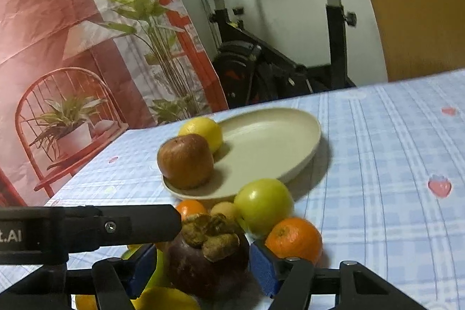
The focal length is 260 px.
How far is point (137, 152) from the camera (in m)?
0.513
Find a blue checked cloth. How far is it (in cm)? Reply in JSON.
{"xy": [390, 188], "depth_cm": 17.6}
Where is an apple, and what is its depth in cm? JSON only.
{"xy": [185, 162], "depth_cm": 26.9}
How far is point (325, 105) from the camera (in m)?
0.351
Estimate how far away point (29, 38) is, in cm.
69.9
